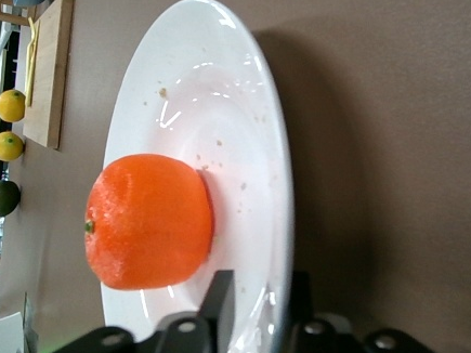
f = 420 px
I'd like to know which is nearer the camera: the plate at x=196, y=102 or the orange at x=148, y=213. Pretty sure it's the orange.
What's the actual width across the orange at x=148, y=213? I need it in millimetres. Somewhere near 63 mm.
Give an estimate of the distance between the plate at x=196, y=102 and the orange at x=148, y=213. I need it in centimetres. Estimated: 7.6 cm.
